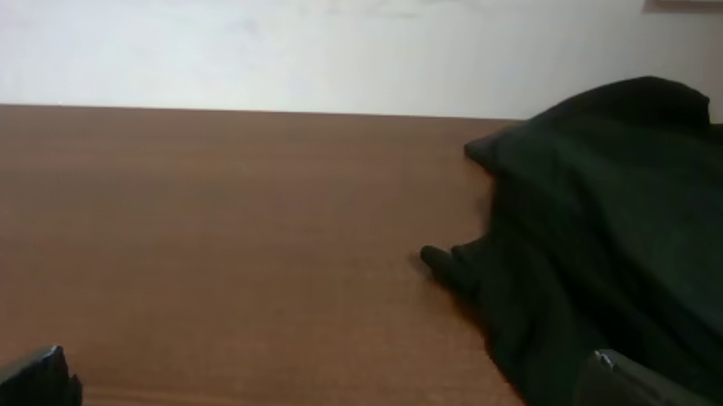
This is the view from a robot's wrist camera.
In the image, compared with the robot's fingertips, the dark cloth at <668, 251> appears higher.
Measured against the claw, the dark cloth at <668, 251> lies right.
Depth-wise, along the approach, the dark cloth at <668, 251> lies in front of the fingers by 0.249 metres.
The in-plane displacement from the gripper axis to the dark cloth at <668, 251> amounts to 0.238 metres to the right and 0.131 metres down.
